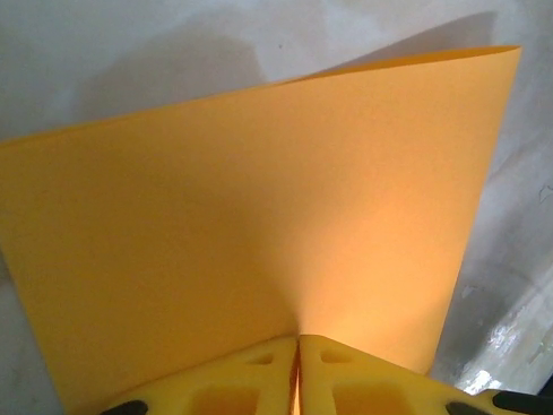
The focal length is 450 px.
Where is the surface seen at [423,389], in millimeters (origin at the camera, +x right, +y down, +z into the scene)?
(23, 28, 69)

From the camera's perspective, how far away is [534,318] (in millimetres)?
236

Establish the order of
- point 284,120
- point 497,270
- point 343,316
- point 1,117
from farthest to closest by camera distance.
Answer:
point 497,270 > point 343,316 > point 284,120 > point 1,117

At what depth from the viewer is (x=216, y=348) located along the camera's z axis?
7.7cm

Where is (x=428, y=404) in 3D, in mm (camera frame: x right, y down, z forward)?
(22, 29, 64)

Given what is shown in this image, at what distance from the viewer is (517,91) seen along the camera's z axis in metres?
0.115

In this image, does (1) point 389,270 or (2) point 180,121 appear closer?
(2) point 180,121

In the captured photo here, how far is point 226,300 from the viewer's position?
0.239 feet

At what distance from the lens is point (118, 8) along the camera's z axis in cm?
4.7

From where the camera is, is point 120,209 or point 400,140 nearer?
point 120,209

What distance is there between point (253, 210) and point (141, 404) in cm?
3.2

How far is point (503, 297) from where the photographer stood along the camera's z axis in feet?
0.595

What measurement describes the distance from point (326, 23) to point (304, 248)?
3.8 centimetres

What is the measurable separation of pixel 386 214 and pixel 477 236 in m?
0.062

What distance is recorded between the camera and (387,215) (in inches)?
3.60

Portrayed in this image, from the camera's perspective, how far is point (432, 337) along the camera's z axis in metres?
0.140

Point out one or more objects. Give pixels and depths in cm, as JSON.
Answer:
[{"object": "paper", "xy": [255, 214], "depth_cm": 6.9}]
